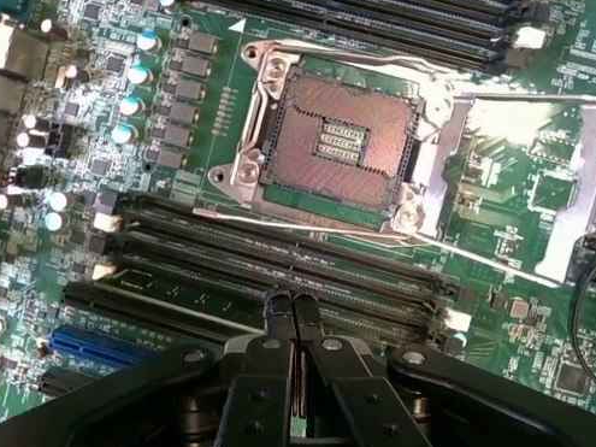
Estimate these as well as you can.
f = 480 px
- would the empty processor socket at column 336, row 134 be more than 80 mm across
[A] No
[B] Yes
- [A] No
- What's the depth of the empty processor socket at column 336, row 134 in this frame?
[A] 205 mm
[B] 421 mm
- [A] 205 mm
